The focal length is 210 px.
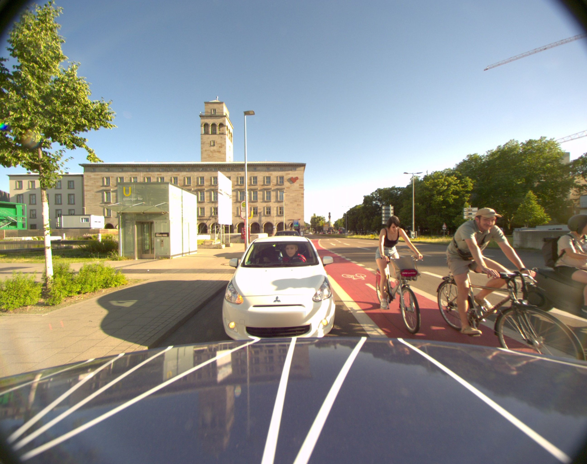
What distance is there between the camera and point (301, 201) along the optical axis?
56.0 meters

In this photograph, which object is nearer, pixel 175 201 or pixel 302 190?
pixel 175 201

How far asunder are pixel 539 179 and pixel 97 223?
10809 cm

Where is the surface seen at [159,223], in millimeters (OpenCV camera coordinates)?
(-7357, -574, 11267)

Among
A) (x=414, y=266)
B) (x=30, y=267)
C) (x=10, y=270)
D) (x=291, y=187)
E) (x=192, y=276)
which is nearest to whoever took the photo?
(x=414, y=266)

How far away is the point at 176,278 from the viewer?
23.6ft

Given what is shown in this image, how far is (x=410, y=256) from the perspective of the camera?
3.49 metres

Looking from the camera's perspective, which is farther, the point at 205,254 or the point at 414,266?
the point at 205,254

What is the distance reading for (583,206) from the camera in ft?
140

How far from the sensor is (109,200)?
5653cm

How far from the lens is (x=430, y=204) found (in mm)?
55230

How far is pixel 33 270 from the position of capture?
8446mm

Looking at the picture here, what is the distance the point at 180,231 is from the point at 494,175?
7754cm

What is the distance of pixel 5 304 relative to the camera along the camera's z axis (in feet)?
12.6

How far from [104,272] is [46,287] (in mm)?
1262

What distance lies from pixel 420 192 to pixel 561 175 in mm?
31427

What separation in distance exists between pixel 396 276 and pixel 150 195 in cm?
1275

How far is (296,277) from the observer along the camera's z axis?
130 inches

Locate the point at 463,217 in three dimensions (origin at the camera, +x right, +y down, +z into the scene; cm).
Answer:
(2962, -299, 3617)

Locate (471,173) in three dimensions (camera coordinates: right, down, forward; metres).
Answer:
(51.60, -17.59, 60.16)

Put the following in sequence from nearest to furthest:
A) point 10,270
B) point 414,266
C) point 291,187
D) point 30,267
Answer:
point 414,266, point 10,270, point 30,267, point 291,187

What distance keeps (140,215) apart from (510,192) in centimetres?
7470

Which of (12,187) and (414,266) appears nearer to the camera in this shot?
(414,266)
